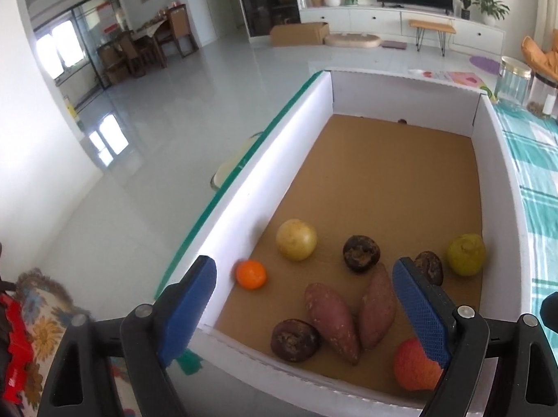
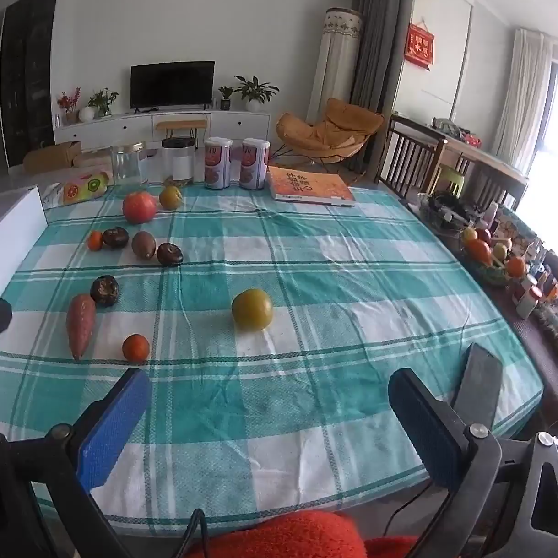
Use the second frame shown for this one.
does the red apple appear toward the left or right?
Left
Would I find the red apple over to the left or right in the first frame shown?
Right
